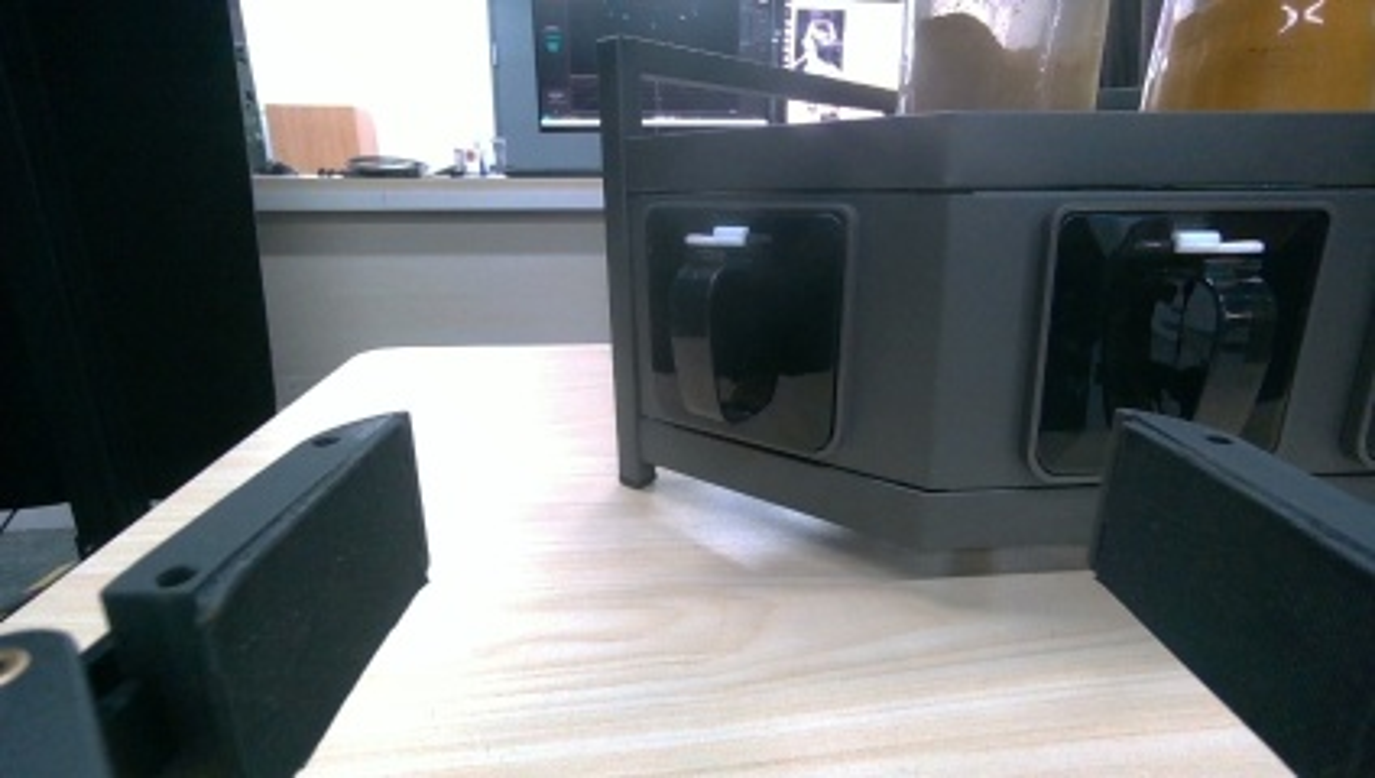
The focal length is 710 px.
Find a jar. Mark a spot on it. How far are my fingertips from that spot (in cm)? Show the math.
Where the fingertips would meet: at (747, 437), depth ≈ 11.4 cm
Jar: at (1003, 56), depth ≈ 27.1 cm
Ahead = object depth − fingertip depth = 27.1 − 11.4 = 15.7 cm
Right of the fingertips ≈ 11.3 cm
Down from the fingertips ≈ -13.7 cm
Total distance = √(ahead² + right² + down²) = √(15.7² + 11.3² + (-13.7)²) = 23.7 cm
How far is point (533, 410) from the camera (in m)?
0.436
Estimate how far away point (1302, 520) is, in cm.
7.0
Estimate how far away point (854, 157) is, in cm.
23.2
